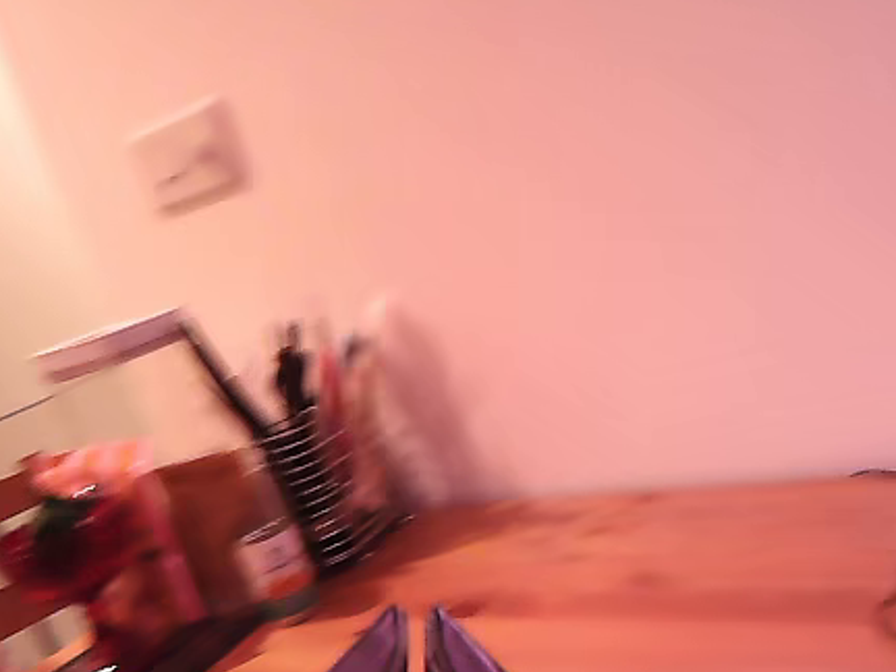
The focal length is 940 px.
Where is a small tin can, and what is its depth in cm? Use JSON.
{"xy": [274, 558], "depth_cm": 83.8}
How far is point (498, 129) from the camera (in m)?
0.83
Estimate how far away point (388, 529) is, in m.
0.99
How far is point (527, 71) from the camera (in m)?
0.79
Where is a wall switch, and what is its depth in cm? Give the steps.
Location: (191, 156)
Edges: (173, 116), (209, 204)
Span in the image = √((209 - 173)² + (204 - 116)²) = 95 px
Real span ≈ 9.8 cm
Distance from the camera = focal length · real span / span in the image = 940 · 9.8 / 95 = 97.0 cm
